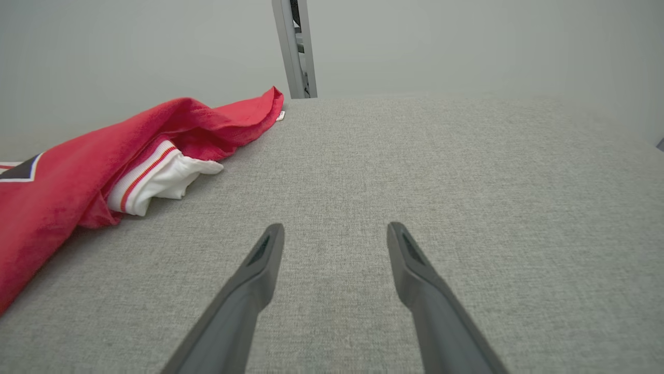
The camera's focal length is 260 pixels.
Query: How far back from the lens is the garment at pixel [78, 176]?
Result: 15.6 centimetres
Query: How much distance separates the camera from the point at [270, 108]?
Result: 27.4 centimetres
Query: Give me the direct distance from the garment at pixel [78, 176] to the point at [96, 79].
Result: 65.5 centimetres
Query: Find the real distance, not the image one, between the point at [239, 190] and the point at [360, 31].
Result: 49.8 centimetres
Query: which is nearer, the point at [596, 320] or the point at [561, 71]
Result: the point at [596, 320]
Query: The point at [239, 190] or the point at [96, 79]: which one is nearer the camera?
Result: the point at [239, 190]
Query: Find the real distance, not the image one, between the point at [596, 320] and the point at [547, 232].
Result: 5.4 centimetres
